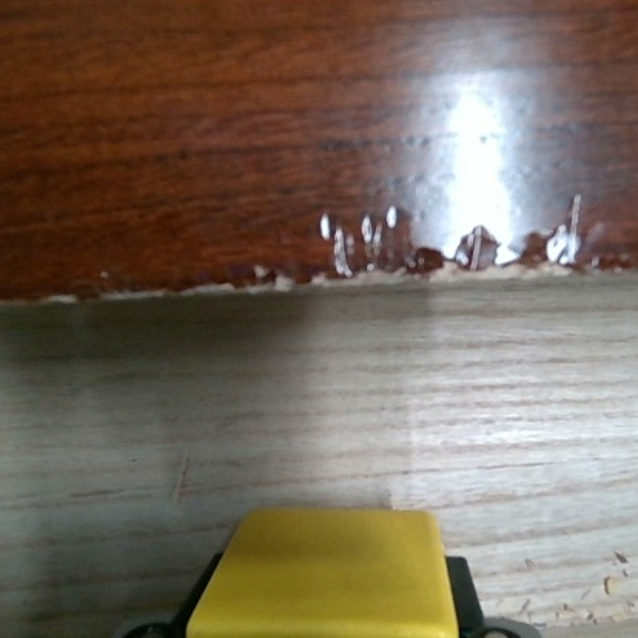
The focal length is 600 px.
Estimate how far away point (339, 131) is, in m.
0.088
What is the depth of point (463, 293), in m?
0.178
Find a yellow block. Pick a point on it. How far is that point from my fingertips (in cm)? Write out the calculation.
Where the fingertips would meet: at (343, 589), depth ≈ 16.4 cm
Yellow block: at (322, 627), depth ≈ 10.8 cm
Forward = object depth - fingertip depth = 10.8 - 16.4 = -5.6 cm
Right of the fingertips ≈ 0.0 cm
Down from the fingertips ≈ -1.3 cm
Straight-line distance = √(forward² + right² + down²) = √((-5.6)² + 0.0² + (-1.3)²) = 5.7 cm
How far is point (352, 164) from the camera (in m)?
0.088
